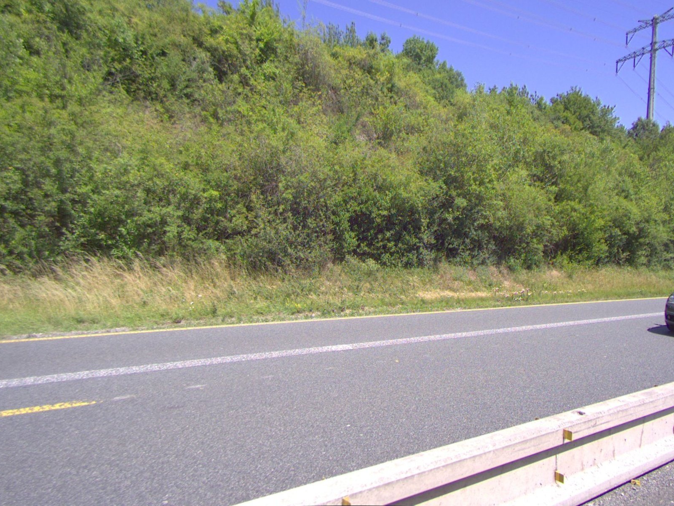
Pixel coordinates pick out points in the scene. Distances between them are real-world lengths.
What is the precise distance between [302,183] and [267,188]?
3.99ft

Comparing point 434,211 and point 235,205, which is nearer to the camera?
point 235,205

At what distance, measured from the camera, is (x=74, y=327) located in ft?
26.4

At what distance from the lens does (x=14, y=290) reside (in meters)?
9.34

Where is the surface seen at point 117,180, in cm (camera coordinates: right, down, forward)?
(-576, -183, 1122)

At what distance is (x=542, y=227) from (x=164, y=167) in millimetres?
16431

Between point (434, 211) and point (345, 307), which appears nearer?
point (345, 307)

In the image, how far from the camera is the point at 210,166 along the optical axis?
12.8 m

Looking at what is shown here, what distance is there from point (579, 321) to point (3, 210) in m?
14.2

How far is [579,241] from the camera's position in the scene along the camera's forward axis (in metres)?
20.4

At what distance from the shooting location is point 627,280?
65.3ft

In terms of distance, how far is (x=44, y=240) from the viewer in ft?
36.4

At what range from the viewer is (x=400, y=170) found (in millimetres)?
14320

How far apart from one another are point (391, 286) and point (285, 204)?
4180 millimetres

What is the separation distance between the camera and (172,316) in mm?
9117

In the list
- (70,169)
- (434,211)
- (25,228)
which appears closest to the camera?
(25,228)

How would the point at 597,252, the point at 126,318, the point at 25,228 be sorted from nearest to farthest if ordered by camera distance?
the point at 126,318, the point at 25,228, the point at 597,252

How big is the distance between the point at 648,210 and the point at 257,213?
21.2 metres

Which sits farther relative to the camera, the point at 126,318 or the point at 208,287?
the point at 208,287

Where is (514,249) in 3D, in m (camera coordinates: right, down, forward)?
(8.25, -0.14, 18.84)

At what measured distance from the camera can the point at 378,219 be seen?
48.7 feet

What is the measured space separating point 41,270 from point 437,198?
12.6m

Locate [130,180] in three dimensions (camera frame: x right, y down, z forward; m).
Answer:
(-5.49, -1.86, 11.38)
